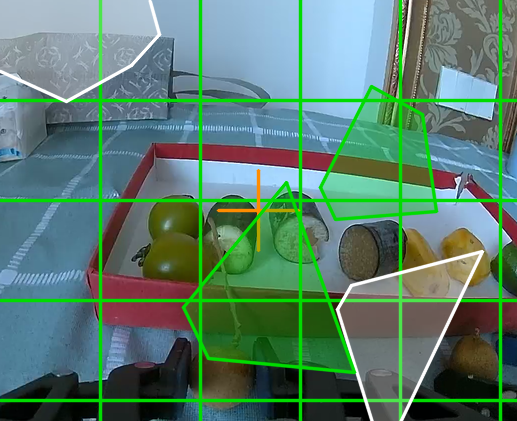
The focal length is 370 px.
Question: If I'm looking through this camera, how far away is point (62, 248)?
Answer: The camera is separated from point (62, 248) by 0.221 meters.

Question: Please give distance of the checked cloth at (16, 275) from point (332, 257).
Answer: A straight line from the checked cloth at (16, 275) to point (332, 257) would be 0.205 meters long.

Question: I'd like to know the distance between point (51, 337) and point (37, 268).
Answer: A string stretched from point (51, 337) to point (37, 268) would measure 0.064 meters.

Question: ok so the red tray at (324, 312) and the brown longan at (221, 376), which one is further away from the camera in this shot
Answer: Of the red tray at (324, 312) and the brown longan at (221, 376), the one with the larger depth is the red tray.

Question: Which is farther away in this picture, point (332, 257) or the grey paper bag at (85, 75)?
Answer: Of point (332, 257) and the grey paper bag at (85, 75), the one farther from the camera is the grey paper bag at (85, 75).

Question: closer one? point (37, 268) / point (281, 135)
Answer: The nearer to the camera, of point (37, 268) and point (281, 135), is point (37, 268).

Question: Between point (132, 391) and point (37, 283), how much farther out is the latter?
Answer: Relative to the camera, point (37, 283) is deeper than point (132, 391) by 0.111 meters.

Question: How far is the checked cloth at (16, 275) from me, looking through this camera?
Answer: Seen from the camera, the checked cloth at (16, 275) lies at a depth of 0.192 meters.

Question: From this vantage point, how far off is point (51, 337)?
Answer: The distance from the camera to point (51, 337) is 0.156 meters.

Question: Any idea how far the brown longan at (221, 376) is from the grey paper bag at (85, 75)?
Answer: As the crow flies, the brown longan at (221, 376) to the grey paper bag at (85, 75) is 0.456 meters.

